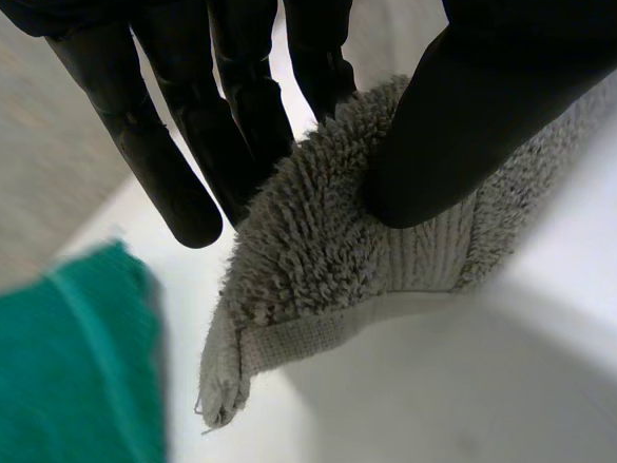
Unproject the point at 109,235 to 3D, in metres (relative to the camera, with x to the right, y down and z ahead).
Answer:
(-0.228, 0.005, 0.468)

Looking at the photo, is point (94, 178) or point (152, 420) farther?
point (94, 178)

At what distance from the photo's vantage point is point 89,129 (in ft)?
1.856

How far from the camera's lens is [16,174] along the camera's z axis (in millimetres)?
539

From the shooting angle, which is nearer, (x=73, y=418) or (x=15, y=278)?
(x=73, y=418)

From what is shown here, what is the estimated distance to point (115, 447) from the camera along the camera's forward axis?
0.619ft

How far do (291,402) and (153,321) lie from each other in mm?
123

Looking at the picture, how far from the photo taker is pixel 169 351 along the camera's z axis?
23.5cm

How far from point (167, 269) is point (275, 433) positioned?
0.179 meters

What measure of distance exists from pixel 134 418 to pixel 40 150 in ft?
1.600

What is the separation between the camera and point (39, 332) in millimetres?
224

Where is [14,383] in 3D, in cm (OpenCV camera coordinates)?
(-15.6, 8.1, 21.4)

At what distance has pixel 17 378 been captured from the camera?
215mm

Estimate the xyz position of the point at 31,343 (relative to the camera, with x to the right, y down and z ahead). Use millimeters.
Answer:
(-152, 62, 222)

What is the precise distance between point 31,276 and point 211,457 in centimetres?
54.7

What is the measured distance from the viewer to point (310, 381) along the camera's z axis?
0.170 metres

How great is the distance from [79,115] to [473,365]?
1.932 ft

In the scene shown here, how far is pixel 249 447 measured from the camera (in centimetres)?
16.3

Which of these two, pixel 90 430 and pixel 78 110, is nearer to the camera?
pixel 90 430

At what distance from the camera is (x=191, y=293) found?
26.5 centimetres

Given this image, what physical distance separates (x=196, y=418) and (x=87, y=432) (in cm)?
5.6
